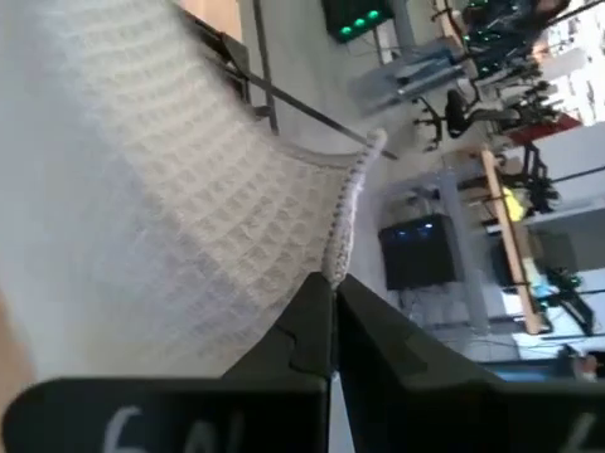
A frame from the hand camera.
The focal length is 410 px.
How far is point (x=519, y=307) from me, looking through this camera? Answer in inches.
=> Roughly 119.6 in
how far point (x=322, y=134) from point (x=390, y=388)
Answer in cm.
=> Roughly 283.7 cm
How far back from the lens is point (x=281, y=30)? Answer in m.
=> Roughly 2.699 m
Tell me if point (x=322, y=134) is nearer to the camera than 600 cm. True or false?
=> True
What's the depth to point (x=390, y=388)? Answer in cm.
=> Roughly 6.2 cm
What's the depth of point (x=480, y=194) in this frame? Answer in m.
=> Roughly 3.127 m
